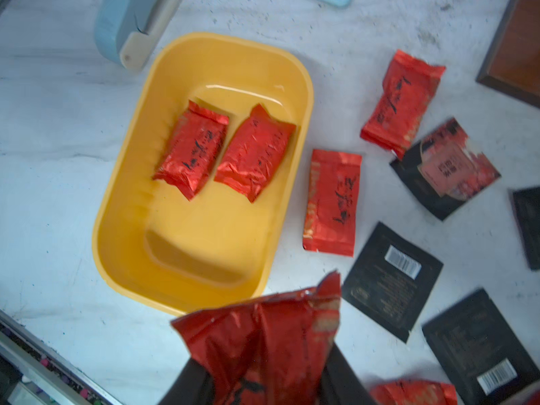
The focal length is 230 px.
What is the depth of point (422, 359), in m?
0.233
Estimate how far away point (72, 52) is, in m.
0.312
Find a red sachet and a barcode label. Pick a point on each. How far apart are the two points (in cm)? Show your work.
Red sachet: at (334, 179), depth ≈ 25.2 cm
Barcode label: at (501, 374), depth ≈ 22.4 cm
Offset across the image ≈ 24.0 cm
Depth offset = 25.2 − 22.4 = 2.8 cm
Total distance = √(offset across the image² + depth offset²) = √(24.0² + 2.8²) = 24.2 cm
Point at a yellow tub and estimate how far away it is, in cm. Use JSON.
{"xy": [183, 255], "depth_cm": 26.0}
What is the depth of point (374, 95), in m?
0.275
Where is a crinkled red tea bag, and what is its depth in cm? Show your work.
Location: (197, 141)
Opposite edges: (176, 186), (209, 110)
Size in the image = √((209 − 176)² + (186 − 110)²) = 83 px
Real size ≈ 9.1 cm
Distance from the camera = focal length × real size / size in the image = 230 × 9.1 / 83 = 25.2 cm
